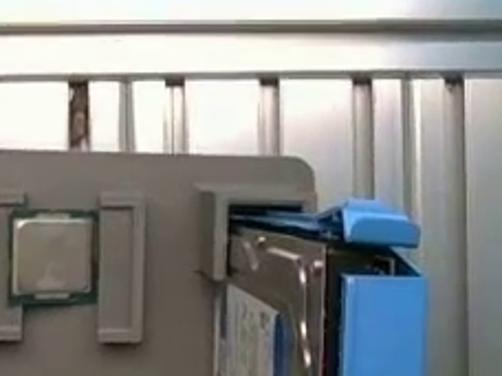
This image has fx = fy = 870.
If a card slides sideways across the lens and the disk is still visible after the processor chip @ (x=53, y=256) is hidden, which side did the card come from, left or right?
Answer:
left
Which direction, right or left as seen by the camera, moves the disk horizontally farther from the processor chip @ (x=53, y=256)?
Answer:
right
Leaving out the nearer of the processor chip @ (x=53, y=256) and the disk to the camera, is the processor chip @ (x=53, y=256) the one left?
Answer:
yes
